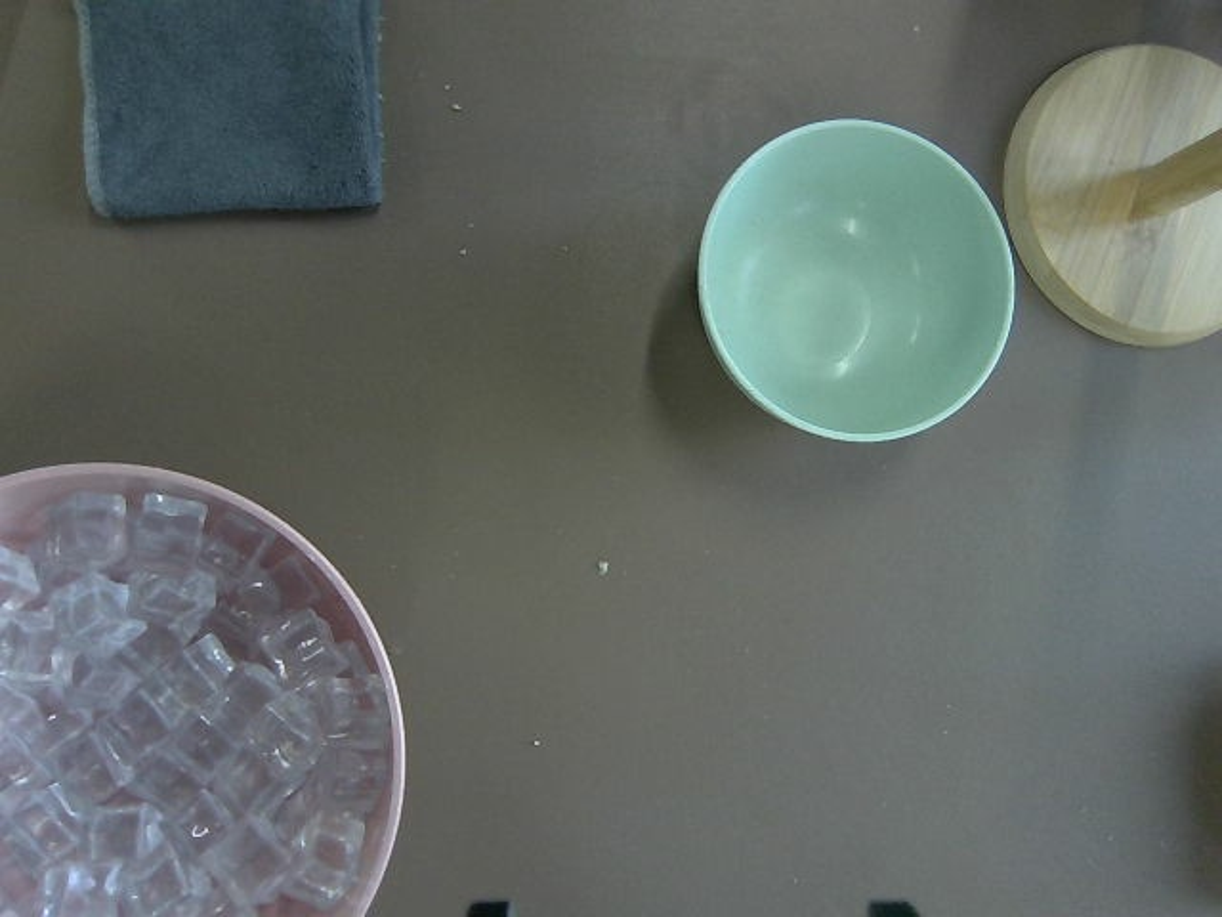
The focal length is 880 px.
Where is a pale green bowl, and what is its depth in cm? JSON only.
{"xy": [854, 272], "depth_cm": 40.8}
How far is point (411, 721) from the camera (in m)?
0.387
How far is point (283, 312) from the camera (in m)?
0.392
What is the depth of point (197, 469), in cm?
38.5
